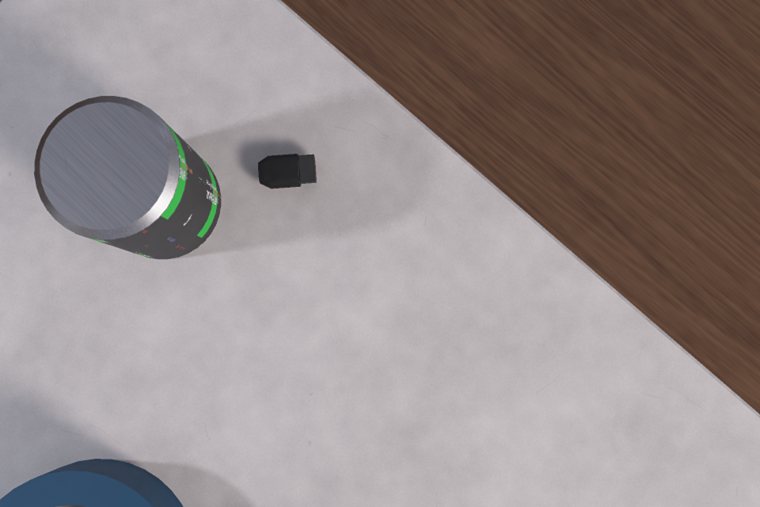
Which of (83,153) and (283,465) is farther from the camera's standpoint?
(283,465)

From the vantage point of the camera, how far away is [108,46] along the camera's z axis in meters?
0.56

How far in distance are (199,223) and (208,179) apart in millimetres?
25

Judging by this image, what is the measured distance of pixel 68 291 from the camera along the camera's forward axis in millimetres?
545

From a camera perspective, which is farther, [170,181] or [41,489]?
[41,489]

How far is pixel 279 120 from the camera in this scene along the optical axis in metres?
0.55

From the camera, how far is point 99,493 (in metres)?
0.49

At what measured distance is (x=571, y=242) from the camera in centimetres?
129.0

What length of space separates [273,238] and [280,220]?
0.44 inches

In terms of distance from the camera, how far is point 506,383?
541mm

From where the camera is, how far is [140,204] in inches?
16.80

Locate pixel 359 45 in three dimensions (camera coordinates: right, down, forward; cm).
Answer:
(-2.9, -28.6, 131.2)

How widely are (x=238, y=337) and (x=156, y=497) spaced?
97mm

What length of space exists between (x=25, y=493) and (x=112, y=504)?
45mm

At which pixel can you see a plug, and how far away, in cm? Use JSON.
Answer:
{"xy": [286, 170], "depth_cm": 53.8}

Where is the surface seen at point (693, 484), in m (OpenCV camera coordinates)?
(0.176, 0.130, 0.536)

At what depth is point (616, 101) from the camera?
1.31 meters

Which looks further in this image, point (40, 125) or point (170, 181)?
point (40, 125)
